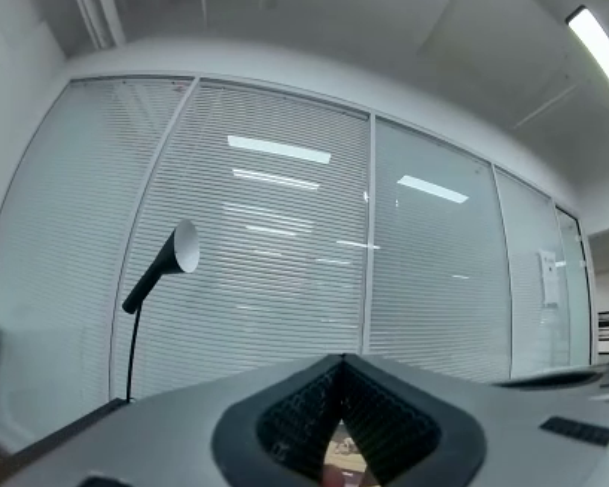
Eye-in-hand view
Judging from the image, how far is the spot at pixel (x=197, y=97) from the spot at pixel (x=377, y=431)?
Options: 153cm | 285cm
153cm
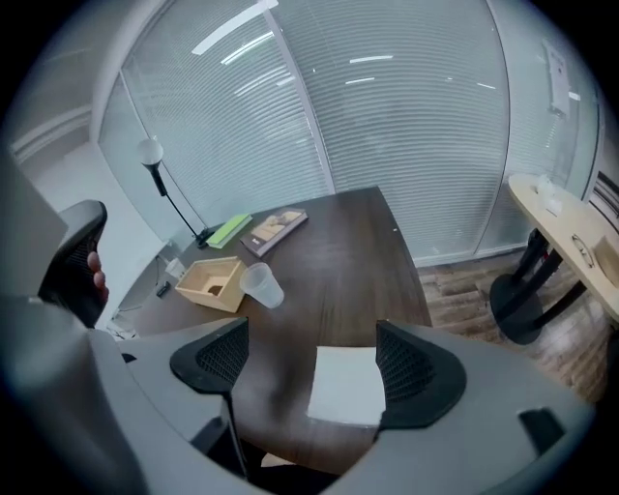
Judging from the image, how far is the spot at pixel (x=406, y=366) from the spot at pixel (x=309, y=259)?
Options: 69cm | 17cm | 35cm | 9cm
35cm
